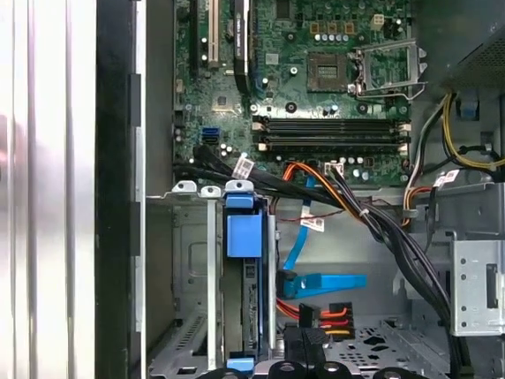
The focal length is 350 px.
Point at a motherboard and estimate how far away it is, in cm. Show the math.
Position in the image: (287, 78)
Edge pixels: (175, 90), (422, 90)
Span in the image = 422 − 175 = 247 px
Physical span ≈ 24.8 cm
Distance = focal length × physical span / span in the image = 350 × 24.8 / 247 = 35.1 cm
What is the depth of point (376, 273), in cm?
38.1
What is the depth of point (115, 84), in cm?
20.1
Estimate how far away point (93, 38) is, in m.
0.375
